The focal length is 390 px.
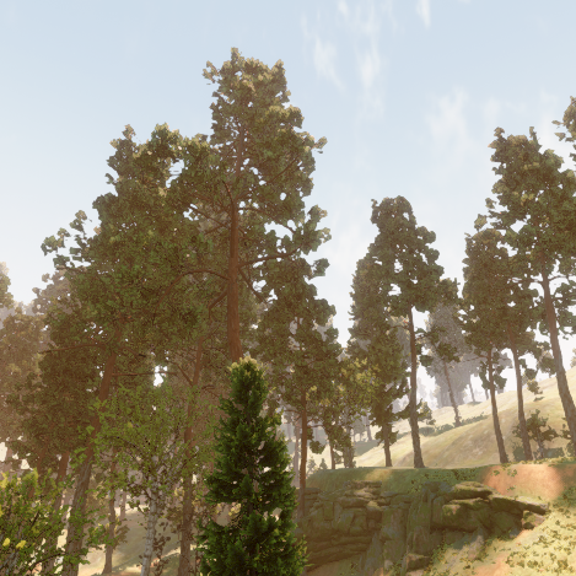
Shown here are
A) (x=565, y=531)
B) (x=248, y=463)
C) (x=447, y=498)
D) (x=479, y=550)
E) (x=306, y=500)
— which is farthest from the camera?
(x=306, y=500)

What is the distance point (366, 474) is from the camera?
38018 millimetres

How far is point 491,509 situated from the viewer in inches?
994

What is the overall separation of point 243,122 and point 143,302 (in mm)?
23475

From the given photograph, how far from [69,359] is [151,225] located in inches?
604

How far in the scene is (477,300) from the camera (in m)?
39.1

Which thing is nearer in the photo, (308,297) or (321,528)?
(321,528)

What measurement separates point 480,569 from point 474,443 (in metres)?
32.0

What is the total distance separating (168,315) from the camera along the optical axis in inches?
1342

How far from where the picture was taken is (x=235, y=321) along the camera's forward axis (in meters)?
32.4

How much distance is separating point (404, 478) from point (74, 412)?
1274 inches

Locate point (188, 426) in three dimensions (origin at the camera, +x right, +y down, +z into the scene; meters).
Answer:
(-9.11, 12.81, 36.92)

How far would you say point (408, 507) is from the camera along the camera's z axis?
32.0m

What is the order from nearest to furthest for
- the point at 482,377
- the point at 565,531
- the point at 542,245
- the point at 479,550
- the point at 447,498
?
1. the point at 565,531
2. the point at 479,550
3. the point at 447,498
4. the point at 542,245
5. the point at 482,377

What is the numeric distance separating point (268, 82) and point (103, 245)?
994 inches

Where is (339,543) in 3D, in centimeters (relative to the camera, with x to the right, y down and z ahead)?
(439, 2141, 3298)

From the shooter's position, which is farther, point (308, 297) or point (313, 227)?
point (308, 297)

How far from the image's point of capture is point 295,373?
3867 cm

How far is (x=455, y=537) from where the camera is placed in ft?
87.5

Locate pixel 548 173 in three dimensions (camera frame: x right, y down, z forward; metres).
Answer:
(23.27, -10.20, 33.91)

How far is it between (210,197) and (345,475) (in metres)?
31.8

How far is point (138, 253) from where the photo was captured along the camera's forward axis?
32301mm

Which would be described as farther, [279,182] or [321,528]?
[279,182]
